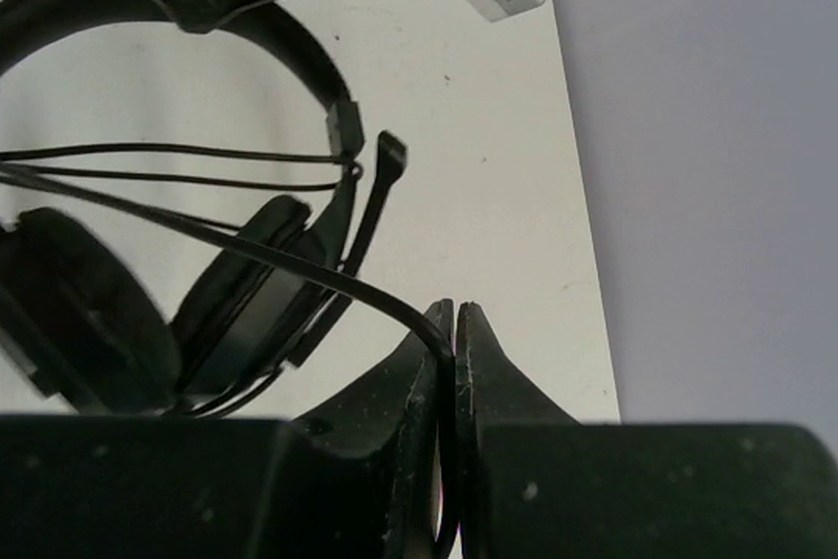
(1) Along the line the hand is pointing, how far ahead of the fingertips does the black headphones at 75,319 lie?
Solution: ~1.5 in
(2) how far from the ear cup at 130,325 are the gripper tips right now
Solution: ~6.0 in
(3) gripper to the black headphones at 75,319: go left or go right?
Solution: left
